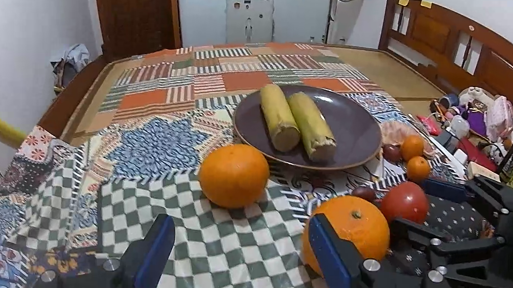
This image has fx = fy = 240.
Query: Is the width of the big orange at (234, 173) shorter than 120 mm? (Y/N)
Result: Y.
Query: Where the tomato at (406, 201) currently is, that's where the big orange at (234, 173) should go; what's the move in the camera's left/right, up/down and forward/back directions? Answer in mm.
Result: 147 mm right / 25 mm down / 26 mm back.
Query: Would you say the big orange at (234, 173) is farther from the viewer than the dark round plate at (356, 131), or closer to the viewer?
Result: Closer.
Query: Taking the big orange at (234, 173) as the fixed target, in which direction, right or left, must the dark round plate at (356, 131) travel within the frame?
Result: Left.
Query: The tomato at (406, 201) is the goal: which vertical direction on screen gets the dark round plate at (356, 131) there?
Result: Down.
